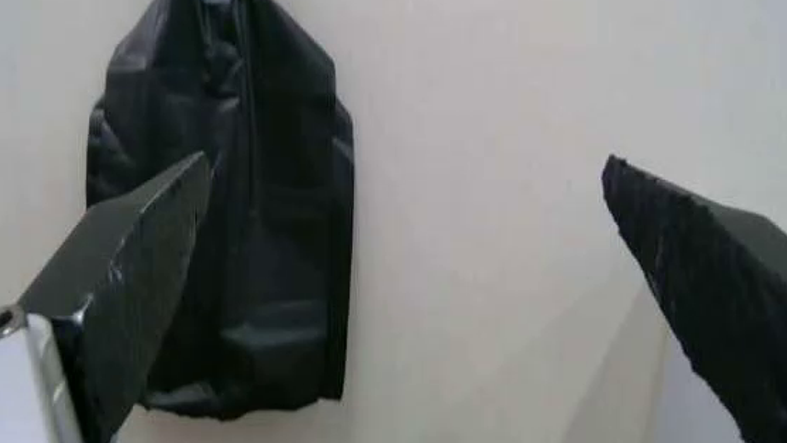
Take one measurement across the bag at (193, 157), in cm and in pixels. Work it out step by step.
True size ≈ 30.3 cm
Edges: (87, 157), (353, 157)
Size in the image = 353 - 87 = 266 px
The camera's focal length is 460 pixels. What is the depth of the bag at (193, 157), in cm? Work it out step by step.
Depth = focal length * true size / size in the image = 460 * 30.3 / 266 = 52.4 cm
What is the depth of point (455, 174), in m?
0.53
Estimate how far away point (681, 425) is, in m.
0.51
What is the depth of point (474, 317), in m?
0.56
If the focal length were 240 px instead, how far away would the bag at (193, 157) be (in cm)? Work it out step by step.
Depth = focal length * true size / size in the image = 240 * 30.3 / 266 = 27.3 cm
